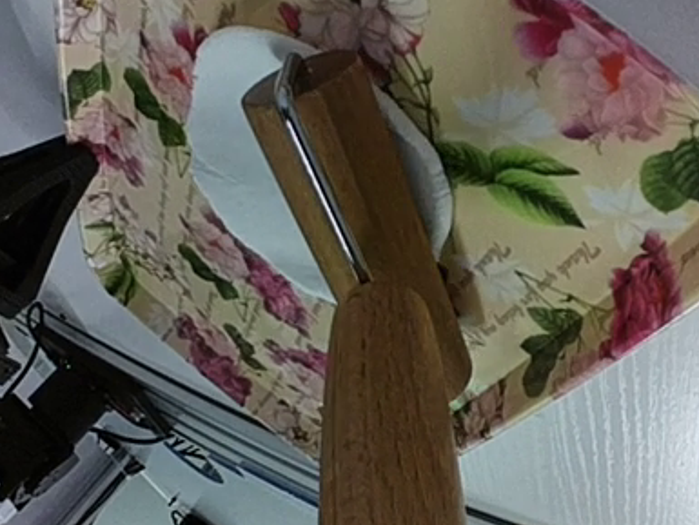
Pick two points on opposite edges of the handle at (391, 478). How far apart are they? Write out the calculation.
True span ≈ 2.2 cm
Edge pixels: (322, 478), (458, 478)
Span in the image = 458 - 322 = 136 px
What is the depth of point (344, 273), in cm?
14.2
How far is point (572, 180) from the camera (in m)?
0.142
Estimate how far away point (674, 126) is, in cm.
12.0
